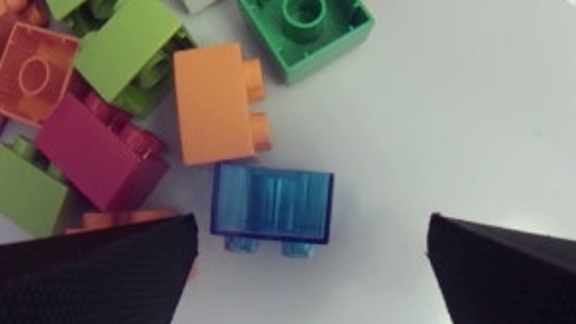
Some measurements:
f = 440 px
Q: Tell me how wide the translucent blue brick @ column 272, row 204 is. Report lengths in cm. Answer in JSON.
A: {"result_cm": 1.8}
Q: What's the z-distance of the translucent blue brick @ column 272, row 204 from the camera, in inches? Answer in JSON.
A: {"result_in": 4.5}
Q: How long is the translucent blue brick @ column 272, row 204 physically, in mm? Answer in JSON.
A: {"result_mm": 31}
